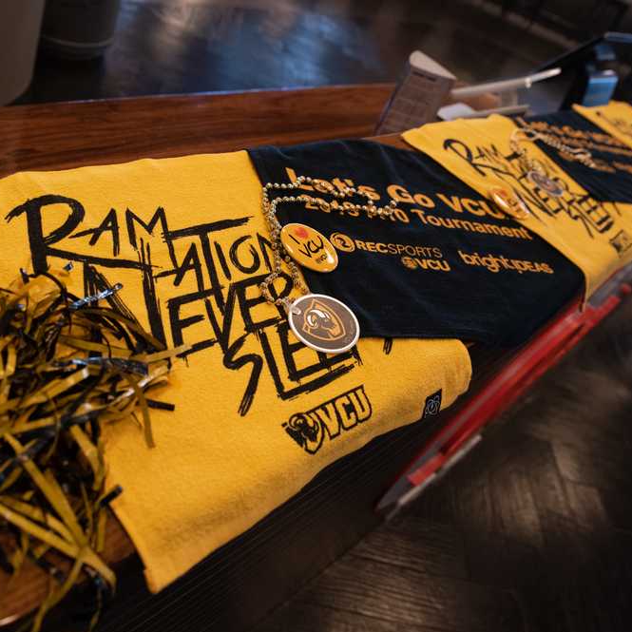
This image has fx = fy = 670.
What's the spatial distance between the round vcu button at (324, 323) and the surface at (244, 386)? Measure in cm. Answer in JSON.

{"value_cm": 10.3}

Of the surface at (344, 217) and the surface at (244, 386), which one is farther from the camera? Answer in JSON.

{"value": "surface at (344, 217)"}

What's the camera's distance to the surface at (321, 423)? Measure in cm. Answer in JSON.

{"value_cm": 50.5}

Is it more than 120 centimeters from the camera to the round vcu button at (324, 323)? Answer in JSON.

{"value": false}

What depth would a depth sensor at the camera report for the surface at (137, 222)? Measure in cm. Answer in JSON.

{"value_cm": 56.5}

